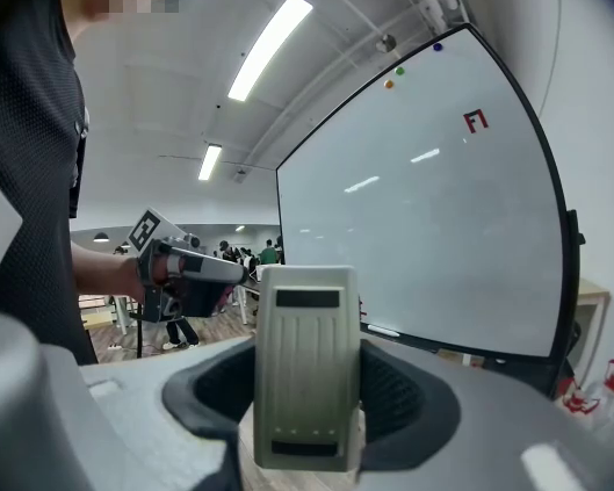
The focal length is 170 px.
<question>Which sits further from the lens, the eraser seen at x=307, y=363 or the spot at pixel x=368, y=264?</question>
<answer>spot at pixel x=368, y=264</answer>
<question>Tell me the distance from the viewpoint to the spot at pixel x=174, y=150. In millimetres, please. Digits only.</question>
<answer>3131</answer>
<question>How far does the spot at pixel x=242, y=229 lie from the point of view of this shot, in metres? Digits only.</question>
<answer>5.348</answer>
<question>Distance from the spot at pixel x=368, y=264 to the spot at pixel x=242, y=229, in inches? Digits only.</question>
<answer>208.8</answer>
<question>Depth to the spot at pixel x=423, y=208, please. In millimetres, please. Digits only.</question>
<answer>422</answer>
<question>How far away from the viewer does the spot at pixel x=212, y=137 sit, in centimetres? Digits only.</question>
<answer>309.4</answer>
